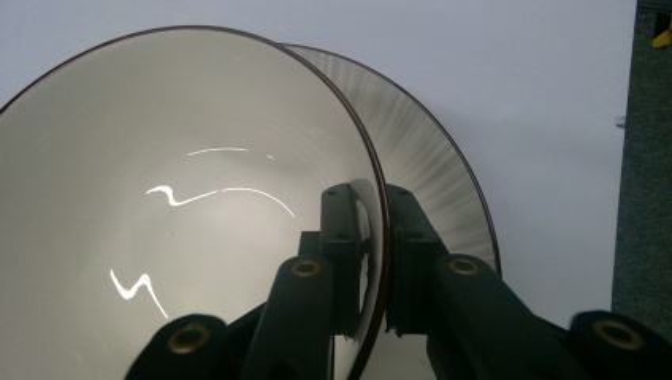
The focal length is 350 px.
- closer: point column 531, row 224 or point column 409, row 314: Point column 409, row 314
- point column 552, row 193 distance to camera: 14 centimetres
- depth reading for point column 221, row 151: 12 centimetres
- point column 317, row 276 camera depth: 7 centimetres
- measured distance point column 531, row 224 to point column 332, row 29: 13 centimetres
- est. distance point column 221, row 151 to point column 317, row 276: 7 centimetres
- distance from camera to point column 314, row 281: 6 centimetres
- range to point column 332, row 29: 18 centimetres
